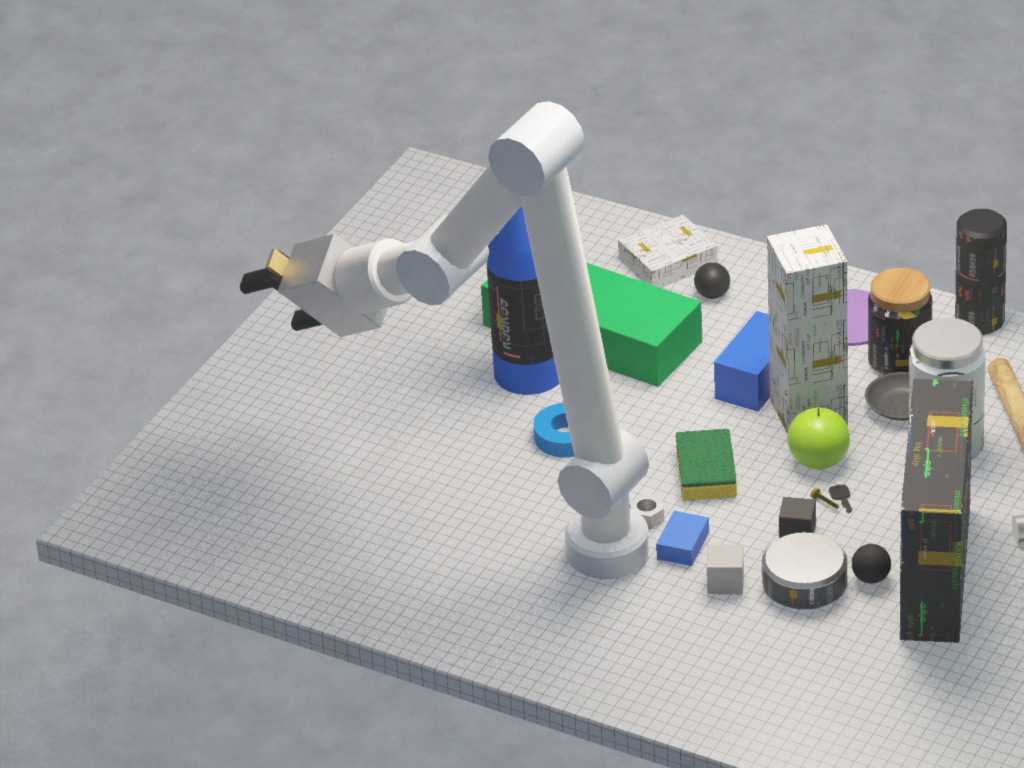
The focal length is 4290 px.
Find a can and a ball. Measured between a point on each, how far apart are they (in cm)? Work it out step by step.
Can: at (804, 571), depth: about 423.6 cm
Ball: at (712, 280), depth: about 463.0 cm
Difference in the image plane: about 30.5 cm
Depth difference = 463.0 - 423.6 = 39.4 cm
Distance = sqrt(difference in the image plane^2 + depth difference^2) = sqrt(30.5^2 + 39.4^2) = 49.8 cm
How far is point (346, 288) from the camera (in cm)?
427.6
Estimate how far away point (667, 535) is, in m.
4.313
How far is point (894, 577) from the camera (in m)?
4.275
